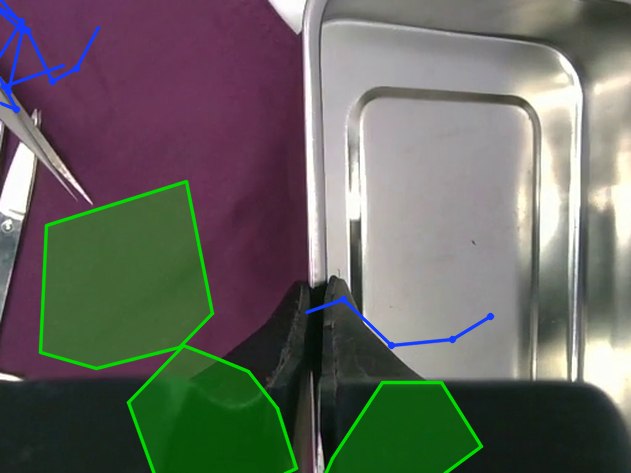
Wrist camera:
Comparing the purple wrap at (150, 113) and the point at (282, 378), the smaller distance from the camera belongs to the point at (282, 378).
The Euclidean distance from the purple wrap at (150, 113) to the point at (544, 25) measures 6.3 inches.
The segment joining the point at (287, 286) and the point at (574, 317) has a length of 5.0 inches.
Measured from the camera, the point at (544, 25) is 7.2 inches away.
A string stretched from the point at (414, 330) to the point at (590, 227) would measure 3.5 inches.
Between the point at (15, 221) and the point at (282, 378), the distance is 6.7 inches.
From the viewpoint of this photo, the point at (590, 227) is 8.0 inches away.
